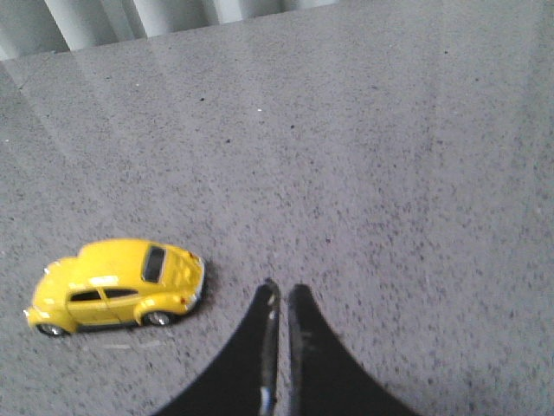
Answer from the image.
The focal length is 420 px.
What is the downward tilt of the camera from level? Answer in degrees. 43°
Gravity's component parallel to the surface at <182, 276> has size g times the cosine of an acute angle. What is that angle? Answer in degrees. 47°
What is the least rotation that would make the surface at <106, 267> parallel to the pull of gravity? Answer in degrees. 84°
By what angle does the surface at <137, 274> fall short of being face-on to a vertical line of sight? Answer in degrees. 23°
